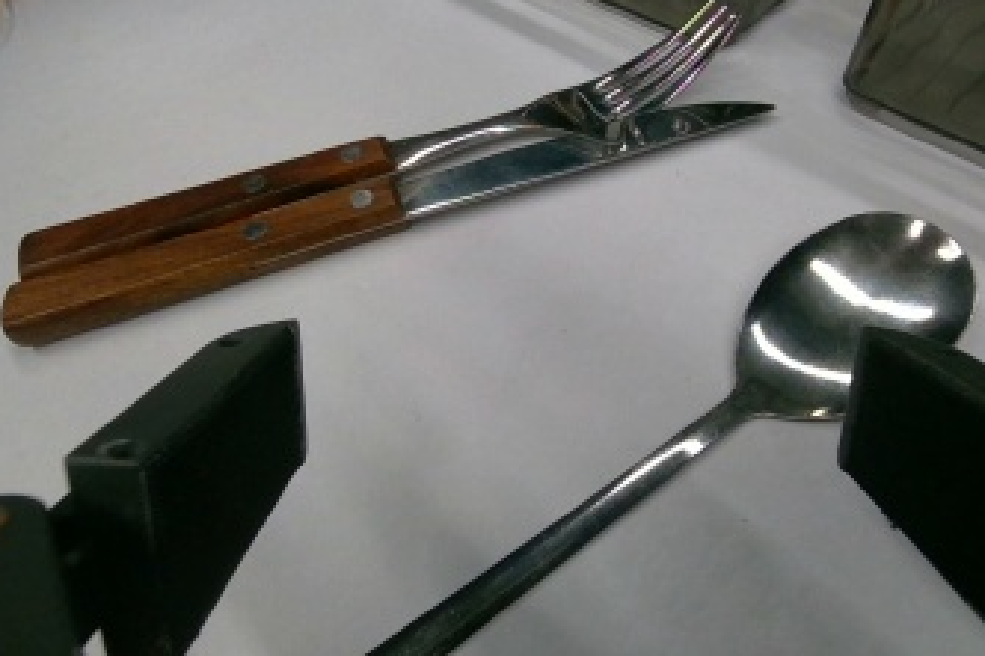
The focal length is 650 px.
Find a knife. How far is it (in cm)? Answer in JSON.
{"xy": [63, 301], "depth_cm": 14.9}
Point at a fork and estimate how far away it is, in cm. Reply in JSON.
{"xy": [582, 111], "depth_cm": 18.4}
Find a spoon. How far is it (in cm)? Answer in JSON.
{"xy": [879, 271], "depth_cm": 12.7}
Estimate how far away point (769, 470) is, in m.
0.122
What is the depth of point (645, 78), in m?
0.189
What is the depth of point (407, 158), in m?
0.175
